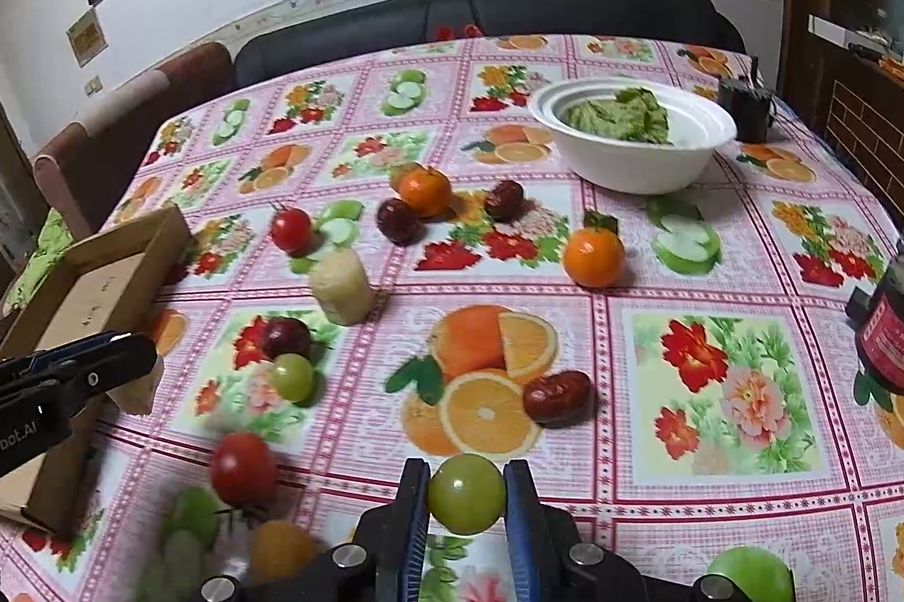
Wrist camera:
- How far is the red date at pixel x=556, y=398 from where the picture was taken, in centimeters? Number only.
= 17.3
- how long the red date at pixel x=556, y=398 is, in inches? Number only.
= 1.2
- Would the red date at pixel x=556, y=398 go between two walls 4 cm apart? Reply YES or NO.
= YES
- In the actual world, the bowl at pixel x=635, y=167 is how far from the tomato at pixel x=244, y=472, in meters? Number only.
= 0.268
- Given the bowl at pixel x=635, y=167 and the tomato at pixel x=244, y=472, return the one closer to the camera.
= tomato
